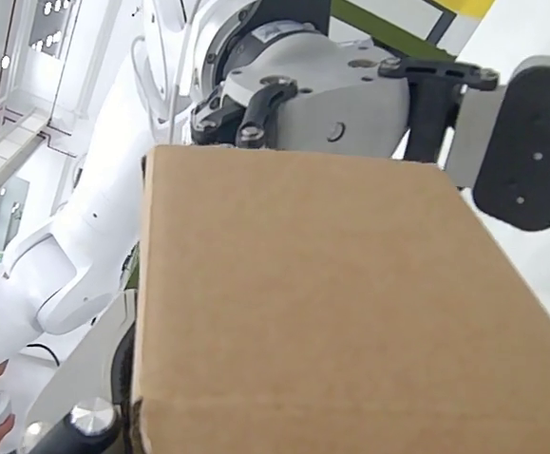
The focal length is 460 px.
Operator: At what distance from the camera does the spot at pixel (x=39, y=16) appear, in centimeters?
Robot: About 641.0cm.
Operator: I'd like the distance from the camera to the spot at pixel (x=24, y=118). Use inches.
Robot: About 258.9in.
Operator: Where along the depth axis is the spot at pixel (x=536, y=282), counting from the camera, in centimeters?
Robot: About 33.2cm.
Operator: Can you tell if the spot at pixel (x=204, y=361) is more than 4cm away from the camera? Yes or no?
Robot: Yes.
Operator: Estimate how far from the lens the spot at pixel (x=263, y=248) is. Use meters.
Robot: About 0.096m.
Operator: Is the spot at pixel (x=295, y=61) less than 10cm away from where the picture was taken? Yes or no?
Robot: No.
